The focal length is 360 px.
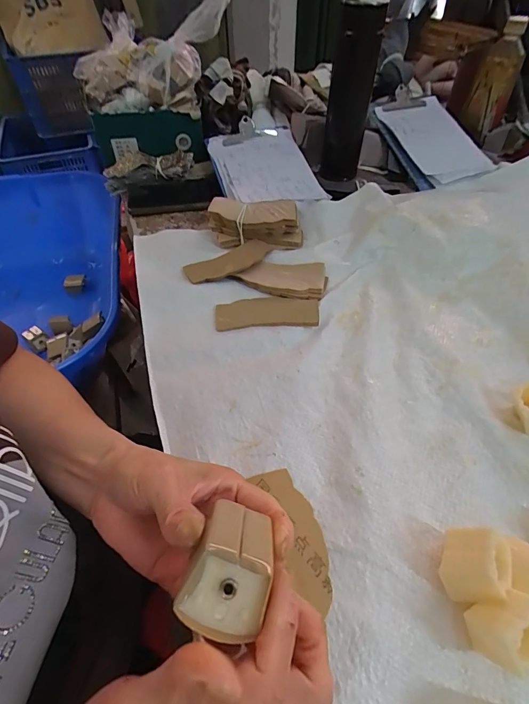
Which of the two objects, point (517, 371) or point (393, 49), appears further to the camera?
point (393, 49)

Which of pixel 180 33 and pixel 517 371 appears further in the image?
pixel 180 33

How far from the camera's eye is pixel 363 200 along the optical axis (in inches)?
20.77

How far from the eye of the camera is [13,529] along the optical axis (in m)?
0.207

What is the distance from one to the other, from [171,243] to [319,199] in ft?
0.731

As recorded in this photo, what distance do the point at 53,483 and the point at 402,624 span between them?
0.246m

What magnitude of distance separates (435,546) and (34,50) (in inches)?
86.33

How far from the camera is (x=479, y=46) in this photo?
0.707 m

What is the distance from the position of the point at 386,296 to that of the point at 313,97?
18.41 inches

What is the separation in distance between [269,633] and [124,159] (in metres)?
0.661

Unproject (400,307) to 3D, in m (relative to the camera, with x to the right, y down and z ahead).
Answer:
(0.155, -0.051, 0.411)

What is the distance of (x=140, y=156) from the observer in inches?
22.93

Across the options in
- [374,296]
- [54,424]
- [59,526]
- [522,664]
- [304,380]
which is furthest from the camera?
[374,296]

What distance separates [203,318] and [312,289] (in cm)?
12.9

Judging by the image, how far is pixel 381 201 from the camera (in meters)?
0.513

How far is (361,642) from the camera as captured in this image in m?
0.219

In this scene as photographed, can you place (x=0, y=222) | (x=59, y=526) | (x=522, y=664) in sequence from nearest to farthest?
(x=522, y=664) < (x=59, y=526) < (x=0, y=222)

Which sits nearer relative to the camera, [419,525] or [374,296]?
[419,525]

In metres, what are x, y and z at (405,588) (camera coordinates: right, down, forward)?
(0.092, 0.155, 0.236)

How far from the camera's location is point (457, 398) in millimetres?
332

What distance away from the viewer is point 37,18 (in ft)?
4.850

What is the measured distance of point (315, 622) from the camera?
174 millimetres

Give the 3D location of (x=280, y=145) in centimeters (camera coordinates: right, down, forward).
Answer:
(2.6, -34.1, 59.4)
